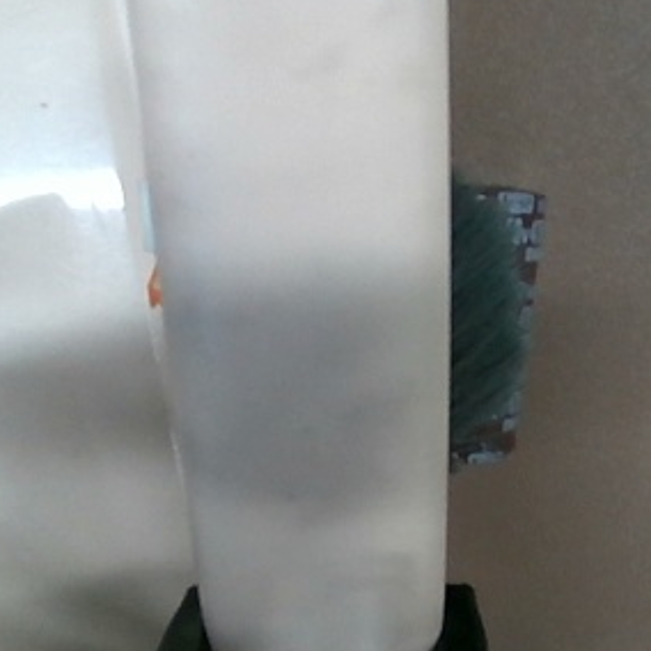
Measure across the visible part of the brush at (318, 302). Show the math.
Physical size ≈ 3.8 cm
Edge pixels: (158, 309), (451, 298)
Size in the image = sqrt((451 - 158)^2 + (309 - 298)^2) = 293 px
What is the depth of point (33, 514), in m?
0.192
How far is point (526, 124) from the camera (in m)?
0.177
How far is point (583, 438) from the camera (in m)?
0.182
